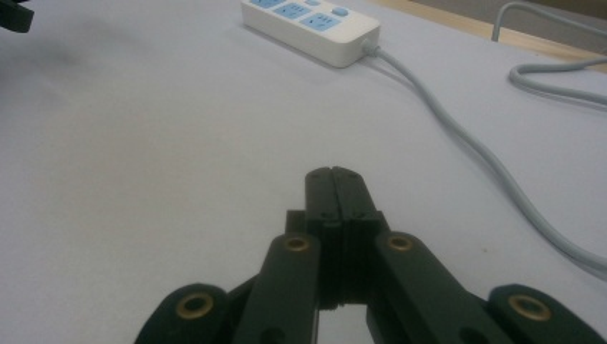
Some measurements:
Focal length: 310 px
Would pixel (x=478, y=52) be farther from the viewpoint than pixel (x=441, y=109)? Yes.
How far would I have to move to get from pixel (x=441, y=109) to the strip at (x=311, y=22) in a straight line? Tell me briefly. Close to 0.166 m.
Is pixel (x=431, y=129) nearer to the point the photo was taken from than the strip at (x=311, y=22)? Yes.
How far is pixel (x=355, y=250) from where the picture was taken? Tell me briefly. The camera is 0.080 m from pixel (x=355, y=250).
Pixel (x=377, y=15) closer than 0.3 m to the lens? No.
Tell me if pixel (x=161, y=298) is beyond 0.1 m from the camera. Yes.
